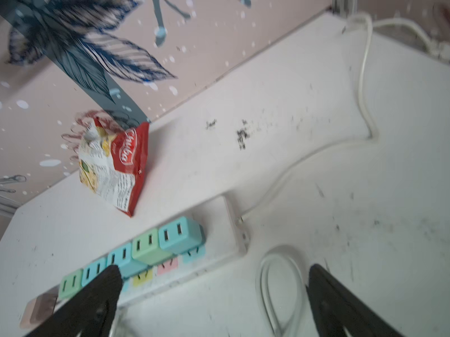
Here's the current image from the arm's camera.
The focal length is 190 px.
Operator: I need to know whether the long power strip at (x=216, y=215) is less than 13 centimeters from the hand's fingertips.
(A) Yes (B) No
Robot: B
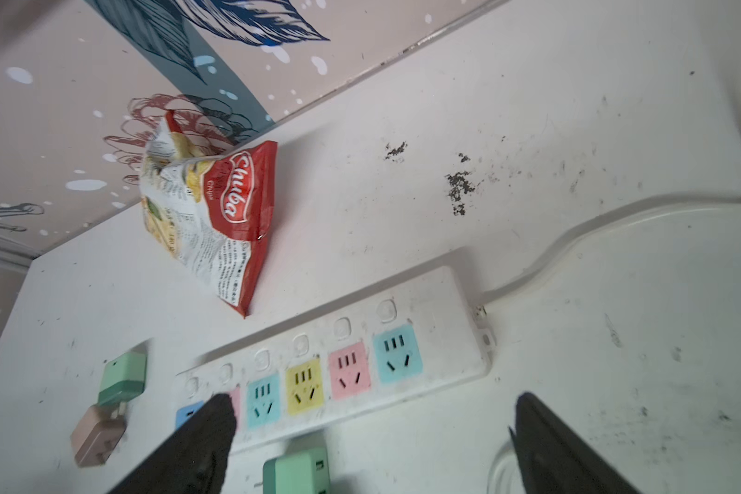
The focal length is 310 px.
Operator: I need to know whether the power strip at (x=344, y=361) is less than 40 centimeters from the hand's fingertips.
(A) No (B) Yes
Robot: B
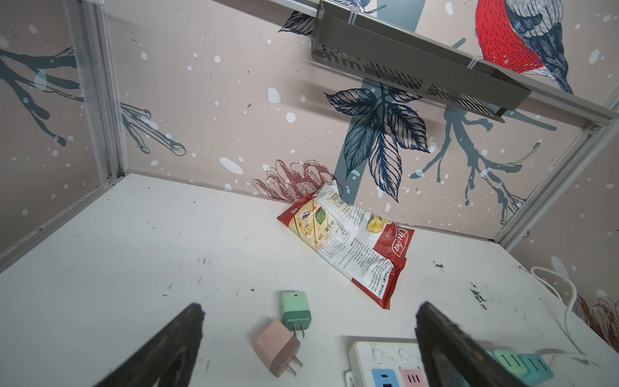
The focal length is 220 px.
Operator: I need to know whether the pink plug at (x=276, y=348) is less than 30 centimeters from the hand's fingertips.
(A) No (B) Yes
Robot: B
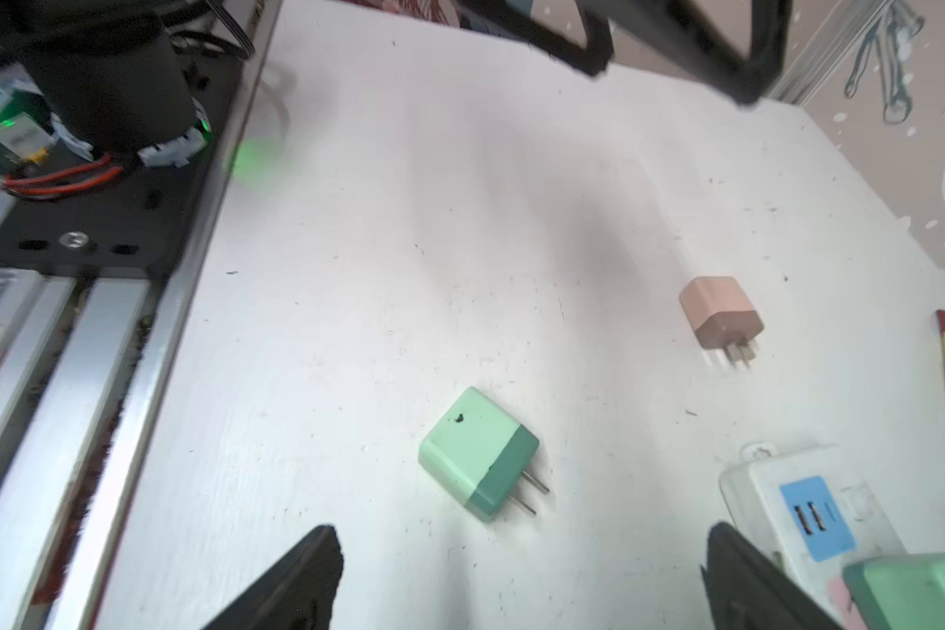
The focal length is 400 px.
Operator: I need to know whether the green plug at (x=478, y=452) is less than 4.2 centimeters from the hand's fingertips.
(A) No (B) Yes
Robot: A
